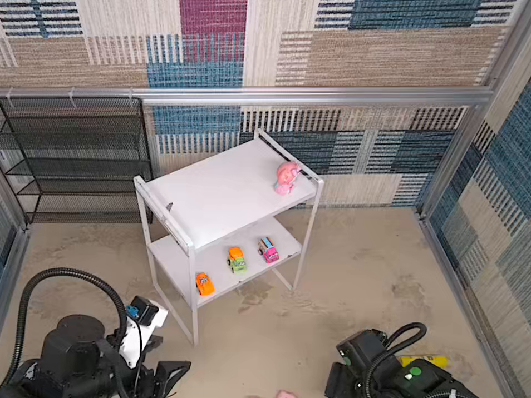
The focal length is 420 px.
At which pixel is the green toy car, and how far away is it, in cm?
(236, 259), 88.2 cm
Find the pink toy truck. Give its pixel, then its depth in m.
(270, 255), 0.898 m
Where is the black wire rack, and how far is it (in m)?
(64, 158), 1.120 m
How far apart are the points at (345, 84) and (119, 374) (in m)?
0.815
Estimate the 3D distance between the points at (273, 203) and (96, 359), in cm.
43.4
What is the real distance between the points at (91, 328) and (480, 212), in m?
0.979
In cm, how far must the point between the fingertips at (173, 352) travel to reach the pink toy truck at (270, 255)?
32.9
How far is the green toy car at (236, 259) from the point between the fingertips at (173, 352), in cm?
27.6
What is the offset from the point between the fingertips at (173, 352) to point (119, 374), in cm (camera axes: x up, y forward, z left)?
-0.5, -10.6, 6.5
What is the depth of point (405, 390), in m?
0.580
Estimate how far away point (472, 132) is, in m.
1.041
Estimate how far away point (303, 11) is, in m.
0.843
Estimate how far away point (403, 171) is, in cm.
118.1
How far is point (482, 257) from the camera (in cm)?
102.9
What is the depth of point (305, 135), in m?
1.089
